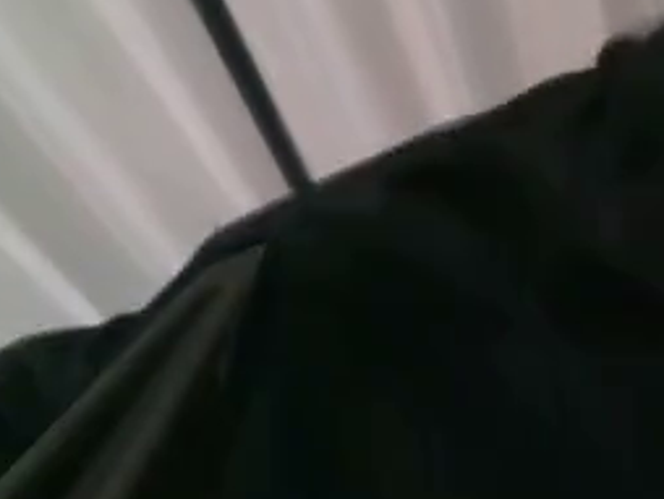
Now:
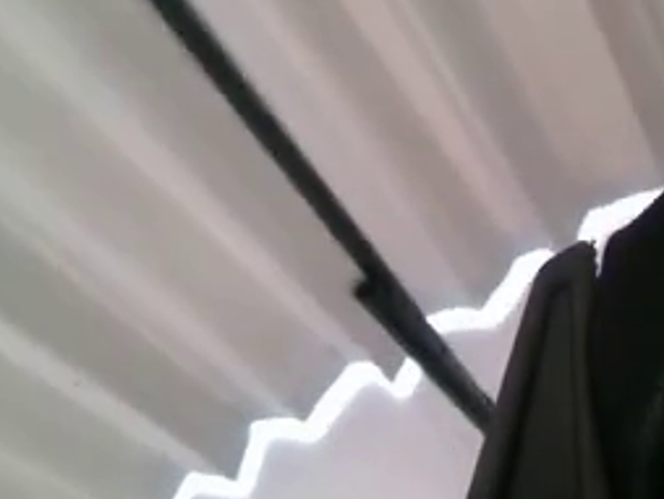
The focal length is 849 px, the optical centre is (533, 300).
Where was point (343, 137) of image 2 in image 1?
[316, 46]
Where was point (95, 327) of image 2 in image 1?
[28, 172]
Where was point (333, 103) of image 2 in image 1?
[313, 11]
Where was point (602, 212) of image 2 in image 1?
hidden
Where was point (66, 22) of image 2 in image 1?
out of view
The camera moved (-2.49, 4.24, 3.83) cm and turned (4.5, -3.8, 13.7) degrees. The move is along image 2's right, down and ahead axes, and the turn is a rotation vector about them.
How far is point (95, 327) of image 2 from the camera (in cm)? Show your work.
Match in image 1: (28, 172)
Lens distortion: too large to triangulate
Estimated depth ≈ 132.2 cm
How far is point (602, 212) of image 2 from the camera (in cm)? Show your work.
Match in image 1: hidden, so can't triangulate
Estimated depth ≈ 158.0 cm
